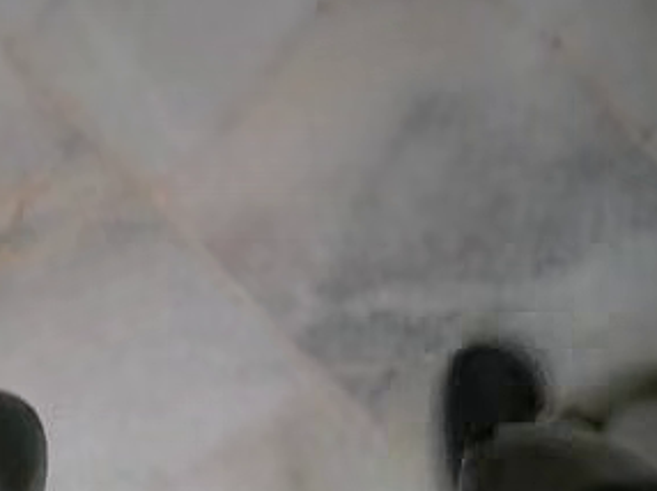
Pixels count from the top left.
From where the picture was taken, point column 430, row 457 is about 0.64 meters away.
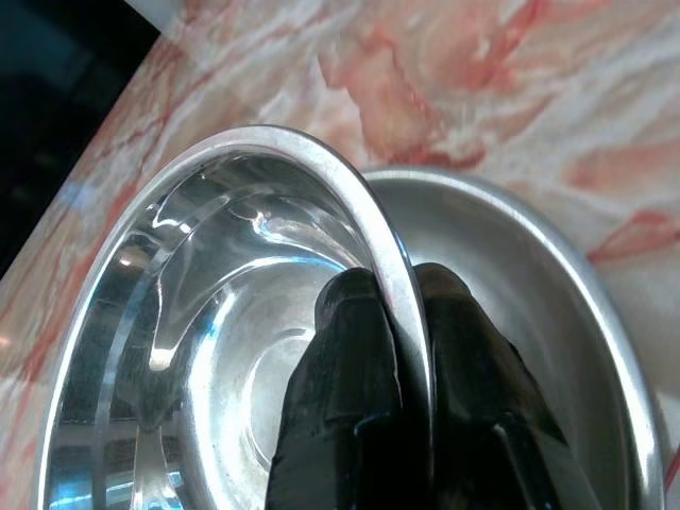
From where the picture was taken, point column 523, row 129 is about 0.17 meters away.
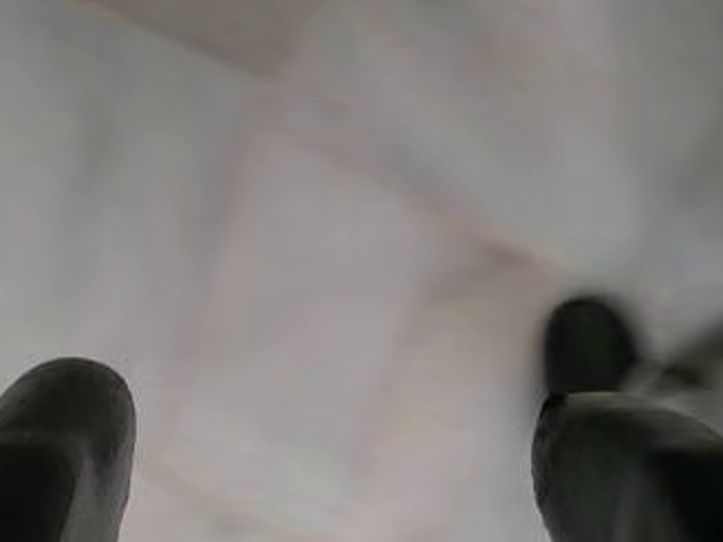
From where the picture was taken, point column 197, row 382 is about 0.66 meters away.
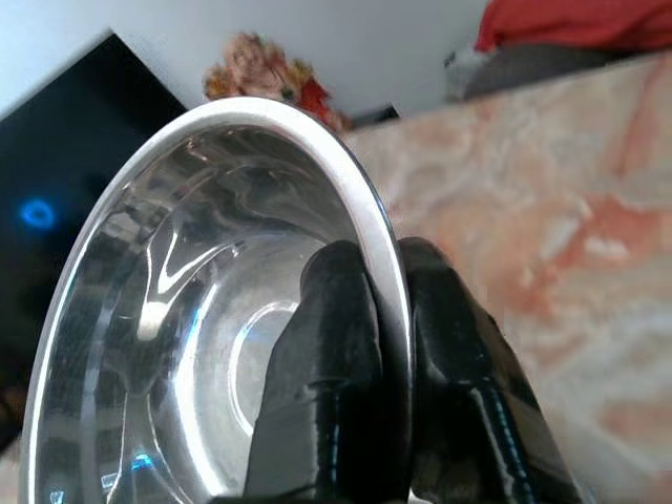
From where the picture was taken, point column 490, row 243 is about 0.32 meters away.
